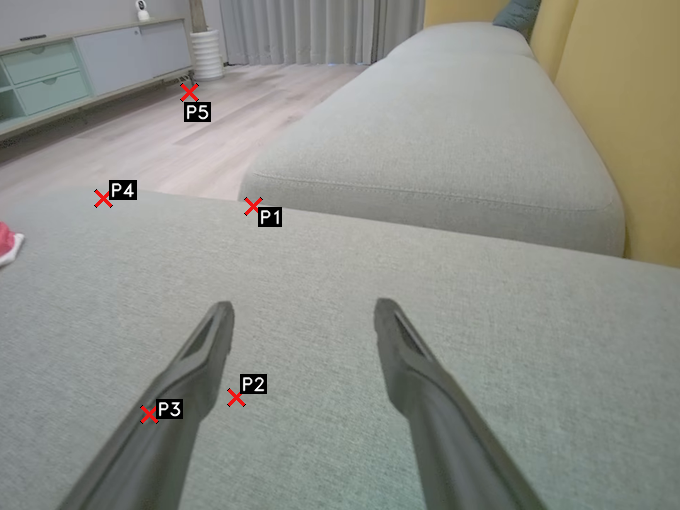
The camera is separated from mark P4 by 42.3 centimeters.
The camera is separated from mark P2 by 17.9 centimeters.
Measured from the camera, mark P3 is 6.1 centimeters away.
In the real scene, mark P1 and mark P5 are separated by 285.7 centimeters, point to point.
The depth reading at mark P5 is 273.4 centimeters.
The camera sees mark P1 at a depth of 40.1 centimeters.
